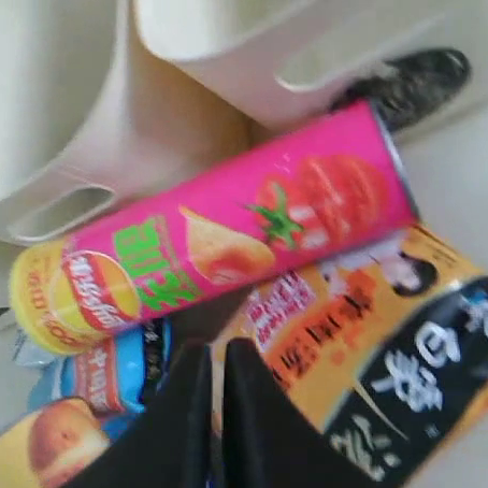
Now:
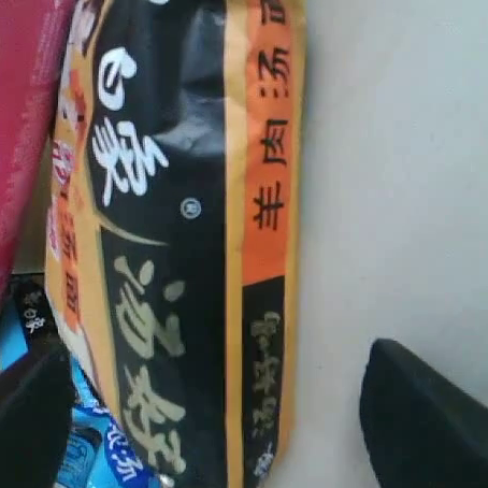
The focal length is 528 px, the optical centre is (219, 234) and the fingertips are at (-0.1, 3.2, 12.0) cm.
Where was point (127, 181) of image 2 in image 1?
[406, 396]
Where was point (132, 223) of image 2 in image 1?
[391, 414]
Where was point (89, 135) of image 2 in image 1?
[385, 346]
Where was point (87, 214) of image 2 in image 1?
[343, 373]
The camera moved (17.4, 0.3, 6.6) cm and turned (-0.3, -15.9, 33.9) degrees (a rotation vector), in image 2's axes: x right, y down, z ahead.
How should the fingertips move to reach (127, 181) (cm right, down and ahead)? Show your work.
In image 1: (406, 396)
Lens distortion: small
With the camera's turn undone = (406, 396) rotated by (0.3, 15.9, -33.9) degrees = (659, 219)
Parallax in x = 659 − 127 = 532 px
Pixels from centre = 659 − 219 = 440 px
Depth = (focal length × move right − pixels from centre × move ahead) ÷ parallax = (528 × 17.4 − 440 × 6.6) ÷ 532 = (9187.2 − 2904) ÷ 532 = 6283.2 ÷ 532 = 11.8 cm
Right of the camera = (x − centre x) × depth ÷ focal length = (127 − 219) × 11.8 ÷ 528 = -2.1 cm
Down from the camera = (y − centre y) × depth ÷ focal length = (181 − 234) × 11.8 ÷ 528 = -1.2 cm
Offset = (right, down, depth) − fingertips = (-2.1, -1.2, 11.8) − (-0.1, 3.2, 12.0) = (-2.0, -4.4, -0.2) cm
Between the fingers? no
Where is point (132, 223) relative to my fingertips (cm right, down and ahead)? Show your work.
In image 1: (391, 414)
Lens distortion: small
With the camera's turn undone = (391, 414) rotated by (0.3, 15.9, -33.9) degrees = (654, 246)
Parallax in x = 654 − 132 = 522 px
Pixels from centre = 654 − 219 = 435 px
Depth = (focal length × move right − pixels from centre × move ahead) ÷ parallax = (528 × 17.4 − 435 × 6.6) ÷ 522 = (9187.2 − 2871) ÷ 522 = 6316.2 ÷ 522 = 12.1 cm
Right of the camera = (x − centre x) × depth ÷ focal length = (132 − 219) × 12.1 ÷ 528 = -2.0 cm
Down from the camera = (y − centre y) × depth ÷ focal length = (223 − 234) × 12.1 ÷ 528 = -0.3 cm
Offset = (right, down, depth) − fingertips = (-2.0, -0.3, 12.1) − (-0.1, 3.2, 12.0) = (-1.9, -3.5, 0.1) cm
Between the fingers? no
